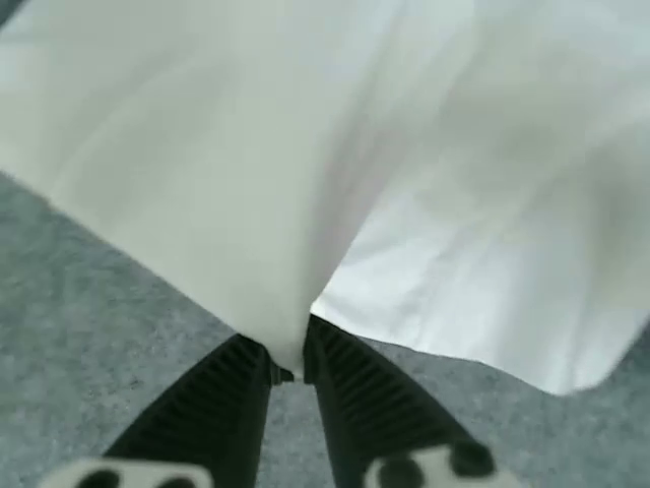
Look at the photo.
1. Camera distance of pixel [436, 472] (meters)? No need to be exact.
0.07 m
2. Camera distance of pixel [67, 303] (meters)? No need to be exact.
0.21 m
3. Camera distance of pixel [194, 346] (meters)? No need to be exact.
0.21 m
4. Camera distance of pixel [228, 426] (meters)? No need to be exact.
0.09 m
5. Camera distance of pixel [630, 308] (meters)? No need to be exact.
0.18 m
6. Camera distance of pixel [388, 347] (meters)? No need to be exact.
0.20 m
